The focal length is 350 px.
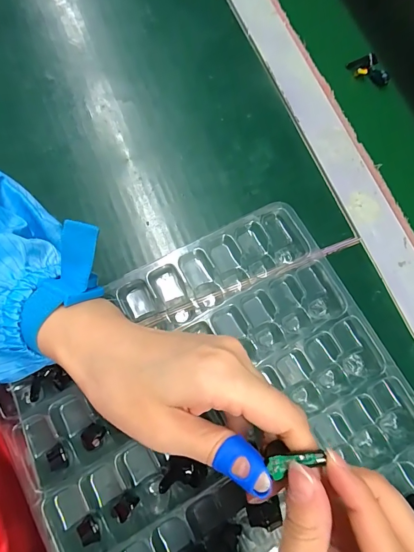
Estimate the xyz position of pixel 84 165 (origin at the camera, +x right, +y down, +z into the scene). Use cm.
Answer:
(-10.6, -9.6, 30.7)

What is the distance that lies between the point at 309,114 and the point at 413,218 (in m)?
0.940

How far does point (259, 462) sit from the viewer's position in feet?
0.528

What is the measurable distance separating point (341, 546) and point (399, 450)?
92 millimetres

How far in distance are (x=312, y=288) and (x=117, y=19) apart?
1.057 ft

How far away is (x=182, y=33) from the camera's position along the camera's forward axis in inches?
13.63

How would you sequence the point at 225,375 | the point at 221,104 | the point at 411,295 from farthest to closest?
the point at 221,104
the point at 411,295
the point at 225,375

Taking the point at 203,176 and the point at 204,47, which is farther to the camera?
the point at 204,47

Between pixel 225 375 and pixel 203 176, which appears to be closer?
pixel 225 375

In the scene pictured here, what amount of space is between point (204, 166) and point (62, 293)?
7.03 inches

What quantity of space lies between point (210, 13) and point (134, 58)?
9.7cm

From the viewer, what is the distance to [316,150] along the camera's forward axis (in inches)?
12.88

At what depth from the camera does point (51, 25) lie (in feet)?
1.112

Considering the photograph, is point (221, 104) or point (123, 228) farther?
point (221, 104)

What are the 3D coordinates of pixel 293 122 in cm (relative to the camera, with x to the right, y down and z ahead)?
(8.1, -14.3, 33.1)

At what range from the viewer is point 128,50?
33.7 centimetres

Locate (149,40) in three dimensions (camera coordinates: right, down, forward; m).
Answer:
(-0.055, -0.227, 0.342)

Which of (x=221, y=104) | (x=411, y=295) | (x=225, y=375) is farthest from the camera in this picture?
(x=221, y=104)

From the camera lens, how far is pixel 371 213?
0.311m

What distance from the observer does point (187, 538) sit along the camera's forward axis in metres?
0.233

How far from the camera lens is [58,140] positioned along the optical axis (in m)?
0.311

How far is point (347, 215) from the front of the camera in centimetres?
31.2

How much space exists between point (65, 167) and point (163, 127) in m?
0.093
